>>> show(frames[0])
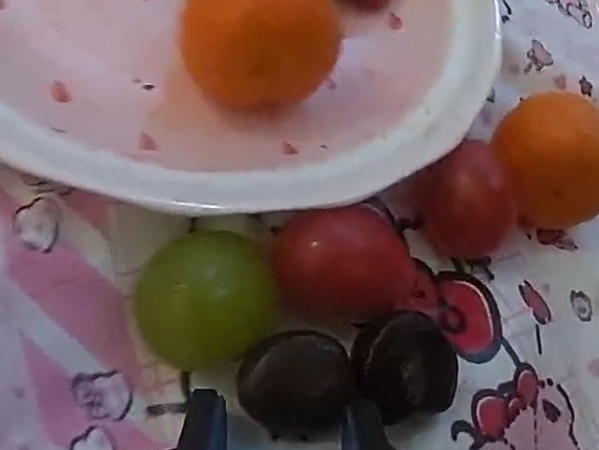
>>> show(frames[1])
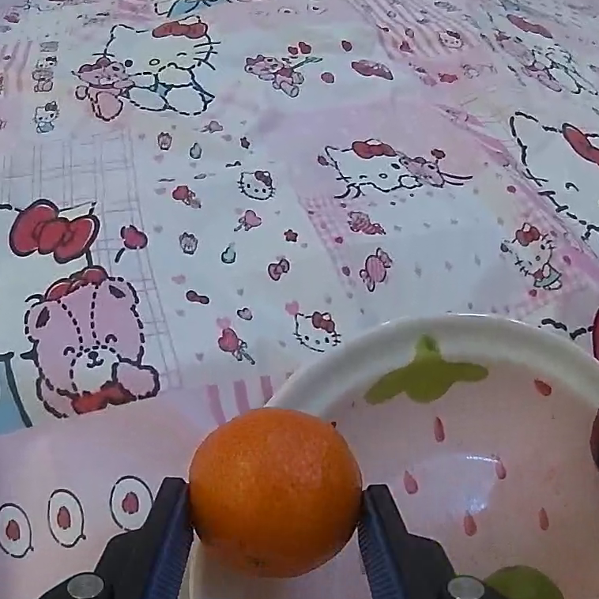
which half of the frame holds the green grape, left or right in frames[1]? right
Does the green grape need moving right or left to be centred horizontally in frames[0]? right
